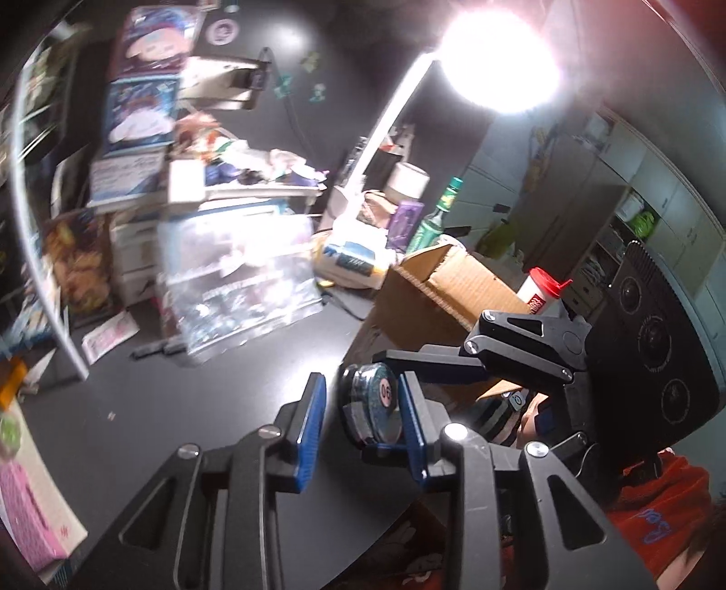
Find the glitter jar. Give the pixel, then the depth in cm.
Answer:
[379,406], 11.1 cm

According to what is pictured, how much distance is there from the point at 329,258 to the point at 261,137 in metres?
0.280

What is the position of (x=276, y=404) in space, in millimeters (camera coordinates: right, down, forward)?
(-100, 114, 301)

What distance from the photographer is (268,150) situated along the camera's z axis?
0.469 meters

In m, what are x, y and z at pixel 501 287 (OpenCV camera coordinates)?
(0.206, -0.028, 0.375)

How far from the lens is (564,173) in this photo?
6.070ft

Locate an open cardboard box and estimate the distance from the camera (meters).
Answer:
[436,282], 0.401 meters

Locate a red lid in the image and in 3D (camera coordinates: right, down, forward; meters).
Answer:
(542,281), at (0.370, -0.052, 0.483)

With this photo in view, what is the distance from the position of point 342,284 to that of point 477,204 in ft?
3.101

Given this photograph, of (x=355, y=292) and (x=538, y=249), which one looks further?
(x=538, y=249)

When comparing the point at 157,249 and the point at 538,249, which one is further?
the point at 538,249

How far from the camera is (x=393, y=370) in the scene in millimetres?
128

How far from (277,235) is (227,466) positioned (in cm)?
34.4

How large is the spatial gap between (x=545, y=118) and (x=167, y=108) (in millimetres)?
2166

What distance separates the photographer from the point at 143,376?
0.801ft

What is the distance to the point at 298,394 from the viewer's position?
32.2 centimetres

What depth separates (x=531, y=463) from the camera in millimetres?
62

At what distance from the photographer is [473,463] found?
65mm

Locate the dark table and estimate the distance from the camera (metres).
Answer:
[182, 409], 0.244 metres

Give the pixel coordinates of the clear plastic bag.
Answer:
(236, 291)

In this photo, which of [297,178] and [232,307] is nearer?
[232,307]

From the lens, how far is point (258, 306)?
0.364 meters
